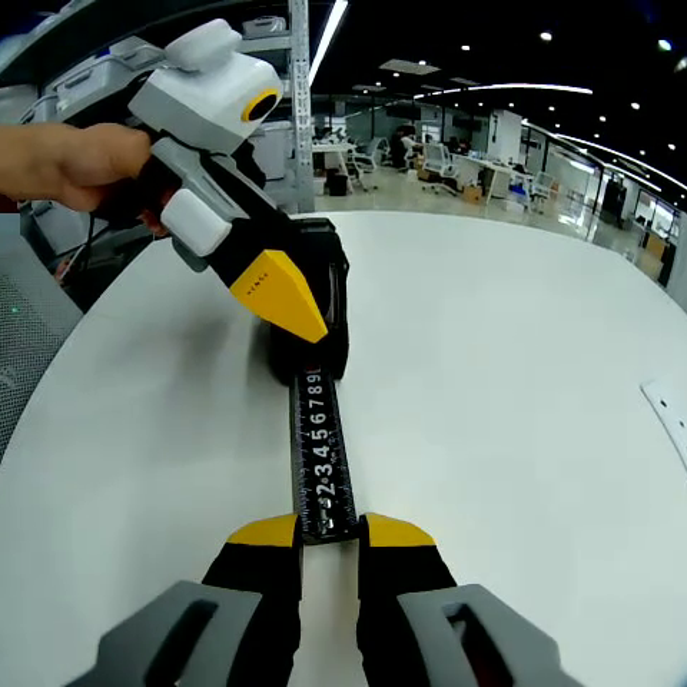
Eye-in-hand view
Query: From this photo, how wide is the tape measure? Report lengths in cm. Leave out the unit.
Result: 2.3
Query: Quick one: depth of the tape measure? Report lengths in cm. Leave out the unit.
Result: 11.4
